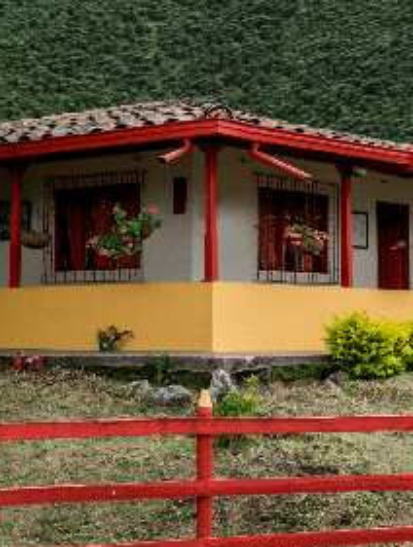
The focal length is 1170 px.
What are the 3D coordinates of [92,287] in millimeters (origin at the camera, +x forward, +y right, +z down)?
(14325, -1362, 153)

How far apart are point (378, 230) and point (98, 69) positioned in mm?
31419

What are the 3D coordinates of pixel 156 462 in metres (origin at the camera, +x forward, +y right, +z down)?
(10.18, -0.41, 1.59)

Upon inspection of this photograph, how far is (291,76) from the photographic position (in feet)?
151

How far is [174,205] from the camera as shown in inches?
588

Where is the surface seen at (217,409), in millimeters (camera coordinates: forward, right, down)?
(11382, 111, 1294)

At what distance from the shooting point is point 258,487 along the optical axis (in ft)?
23.6

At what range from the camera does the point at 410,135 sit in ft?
131

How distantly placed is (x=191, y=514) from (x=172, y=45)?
41.6 metres

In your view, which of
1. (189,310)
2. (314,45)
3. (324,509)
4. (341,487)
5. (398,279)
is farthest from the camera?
(314,45)

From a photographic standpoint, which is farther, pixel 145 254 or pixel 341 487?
pixel 145 254

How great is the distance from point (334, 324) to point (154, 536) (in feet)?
19.6

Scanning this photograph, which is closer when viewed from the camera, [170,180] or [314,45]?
[170,180]

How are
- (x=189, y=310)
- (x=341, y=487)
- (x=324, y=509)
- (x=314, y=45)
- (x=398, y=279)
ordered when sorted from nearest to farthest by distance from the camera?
(x=341, y=487), (x=324, y=509), (x=189, y=310), (x=398, y=279), (x=314, y=45)

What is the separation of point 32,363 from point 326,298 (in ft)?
11.9

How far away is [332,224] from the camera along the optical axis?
16.9 meters

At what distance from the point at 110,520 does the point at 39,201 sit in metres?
8.01

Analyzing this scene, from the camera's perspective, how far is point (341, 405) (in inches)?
495

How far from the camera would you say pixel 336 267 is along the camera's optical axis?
55.3 feet

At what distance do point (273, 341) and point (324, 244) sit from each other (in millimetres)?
2428

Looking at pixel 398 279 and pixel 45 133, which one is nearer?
pixel 45 133

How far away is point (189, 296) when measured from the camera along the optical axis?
1338 cm

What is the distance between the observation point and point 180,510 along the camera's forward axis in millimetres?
9069
